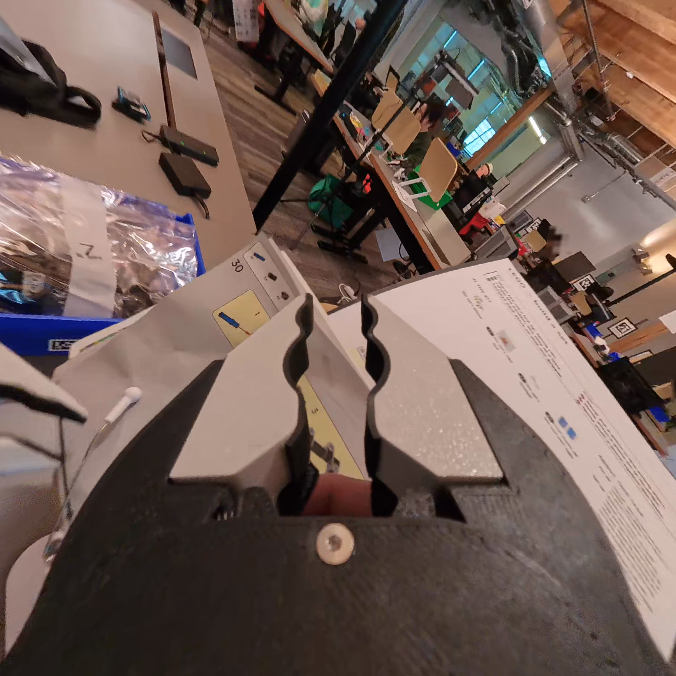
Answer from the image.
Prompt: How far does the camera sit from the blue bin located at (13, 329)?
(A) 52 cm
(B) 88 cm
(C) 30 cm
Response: (C) 30 cm

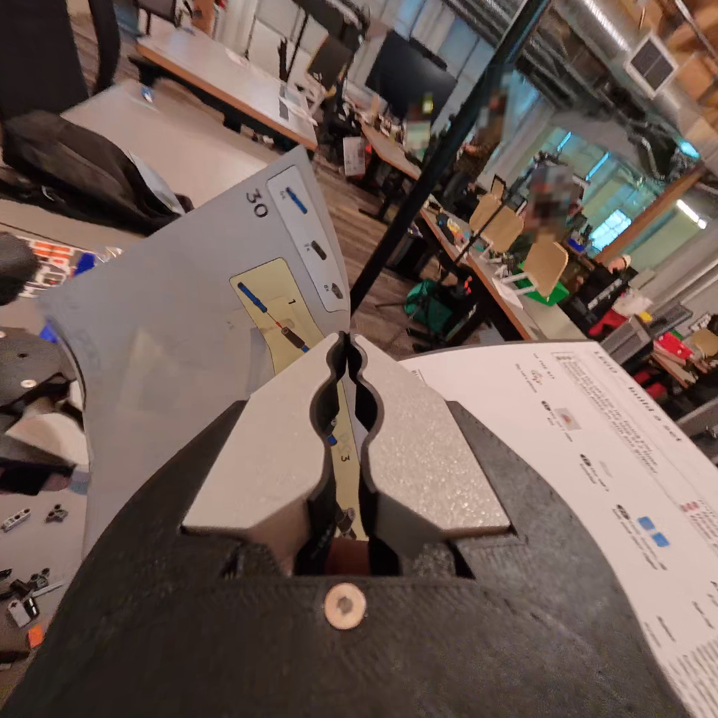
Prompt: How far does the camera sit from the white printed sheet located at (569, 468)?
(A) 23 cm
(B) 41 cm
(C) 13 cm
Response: (A) 23 cm

